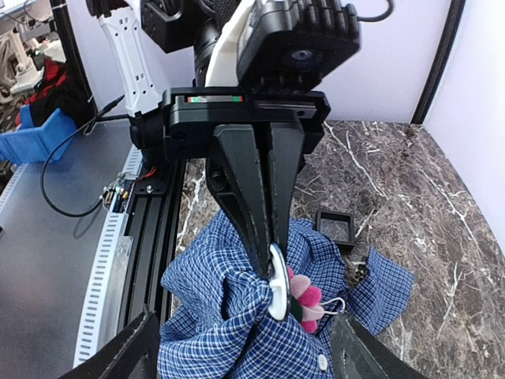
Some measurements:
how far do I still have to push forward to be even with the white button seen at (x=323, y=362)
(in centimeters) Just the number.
3.5

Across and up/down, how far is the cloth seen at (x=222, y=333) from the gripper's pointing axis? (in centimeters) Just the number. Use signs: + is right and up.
[-1.3, -4.3]

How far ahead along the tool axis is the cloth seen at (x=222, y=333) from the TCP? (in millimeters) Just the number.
26

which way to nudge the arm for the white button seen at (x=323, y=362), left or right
right

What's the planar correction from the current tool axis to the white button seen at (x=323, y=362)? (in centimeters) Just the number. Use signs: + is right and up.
[5.8, -10.2]

